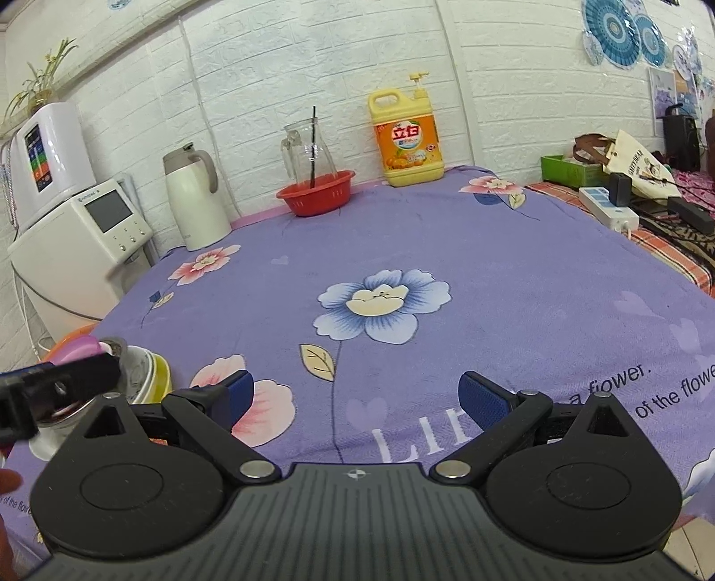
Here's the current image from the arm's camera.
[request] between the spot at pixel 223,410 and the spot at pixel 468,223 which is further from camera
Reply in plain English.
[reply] That would be the spot at pixel 468,223.
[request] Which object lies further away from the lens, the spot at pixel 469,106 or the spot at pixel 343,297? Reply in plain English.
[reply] I'd go with the spot at pixel 469,106.
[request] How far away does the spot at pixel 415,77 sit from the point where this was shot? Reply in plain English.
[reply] 64.4 cm, roughly.
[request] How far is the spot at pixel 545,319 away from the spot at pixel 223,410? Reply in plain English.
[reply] ~25.0 cm
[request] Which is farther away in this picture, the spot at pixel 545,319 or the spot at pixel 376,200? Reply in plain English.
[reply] The spot at pixel 376,200 is more distant.
